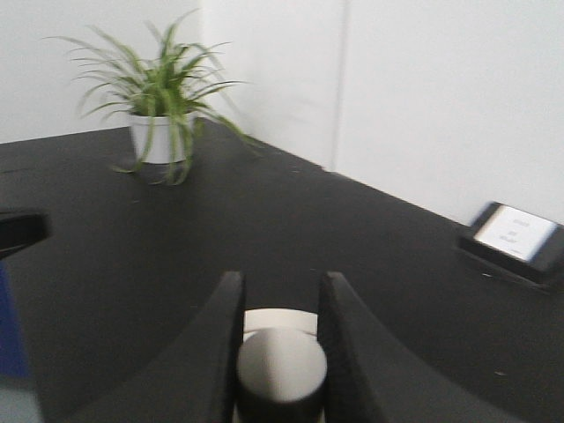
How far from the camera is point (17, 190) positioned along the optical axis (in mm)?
975

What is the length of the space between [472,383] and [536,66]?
0.484 metres

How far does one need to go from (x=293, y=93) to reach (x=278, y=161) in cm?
19.1

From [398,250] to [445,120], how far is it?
27.2cm

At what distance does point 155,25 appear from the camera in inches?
56.50

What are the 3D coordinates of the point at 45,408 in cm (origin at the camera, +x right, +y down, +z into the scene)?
(-24.0, 22.2, 44.9)

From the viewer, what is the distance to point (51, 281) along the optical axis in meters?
0.660

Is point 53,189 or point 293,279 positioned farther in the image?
point 53,189

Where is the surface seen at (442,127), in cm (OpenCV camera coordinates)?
(30.6, -12.1, 84.6)

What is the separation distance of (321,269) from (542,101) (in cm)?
42.9

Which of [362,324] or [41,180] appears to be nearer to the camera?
[362,324]

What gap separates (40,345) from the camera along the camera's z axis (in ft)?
1.755

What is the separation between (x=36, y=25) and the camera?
4.100 ft

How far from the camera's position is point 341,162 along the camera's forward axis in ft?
3.613

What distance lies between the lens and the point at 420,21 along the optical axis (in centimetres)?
84.1

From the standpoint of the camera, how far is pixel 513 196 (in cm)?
76.1

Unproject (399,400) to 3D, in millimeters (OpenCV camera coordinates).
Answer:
(18, 33, 69)

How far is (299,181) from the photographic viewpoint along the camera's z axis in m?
1.060

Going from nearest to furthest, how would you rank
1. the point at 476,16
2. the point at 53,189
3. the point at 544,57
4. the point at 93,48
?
the point at 544,57
the point at 476,16
the point at 53,189
the point at 93,48

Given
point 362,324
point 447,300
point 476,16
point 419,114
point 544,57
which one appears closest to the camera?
point 362,324

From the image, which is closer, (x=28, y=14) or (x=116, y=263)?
(x=116, y=263)

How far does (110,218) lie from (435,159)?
645 mm

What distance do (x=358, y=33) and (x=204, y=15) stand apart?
73.8 centimetres
